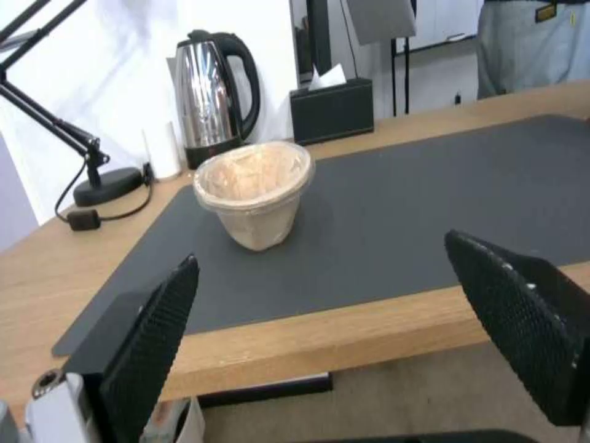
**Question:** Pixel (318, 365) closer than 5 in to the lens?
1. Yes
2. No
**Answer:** 2

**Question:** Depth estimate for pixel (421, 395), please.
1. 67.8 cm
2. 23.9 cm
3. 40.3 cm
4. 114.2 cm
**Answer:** 4

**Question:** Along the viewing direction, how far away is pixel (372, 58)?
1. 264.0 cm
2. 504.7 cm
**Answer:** 1

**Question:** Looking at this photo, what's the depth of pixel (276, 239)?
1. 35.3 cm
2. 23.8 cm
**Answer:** 1

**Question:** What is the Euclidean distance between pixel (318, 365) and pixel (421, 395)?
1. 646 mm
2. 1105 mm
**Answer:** 2

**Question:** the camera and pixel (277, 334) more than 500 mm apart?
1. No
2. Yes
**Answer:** 1

